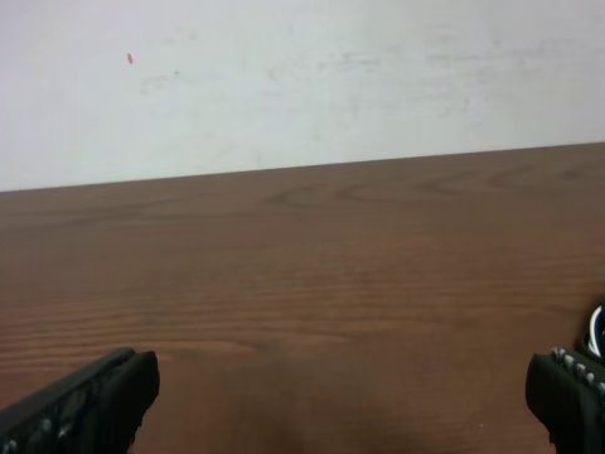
Q1. Range to point (402, 116), in millimetres? Digits only.
A1. 567

Q2. What depth does the camera see point (299, 391) at, in millimetres? Digits only.
A2. 282

Q3. Which one's further back, point (175, 349) or point (494, 183)?
A3. point (494, 183)

Q4. What's the range from the camera to point (124, 144), in millimetres? Digits only.
A4. 584

Q5. Which one is closer to the lens, point (576, 54) or point (267, 308), in this image?
A5. point (267, 308)

Q6. Quick check: how far is point (299, 391) from point (402, 116), in millimetres? Digits only.
A6. 418

Q7. What is the true 3D distance from point (576, 54) to point (267, 308), in millimetres? Digits only.
A7. 541

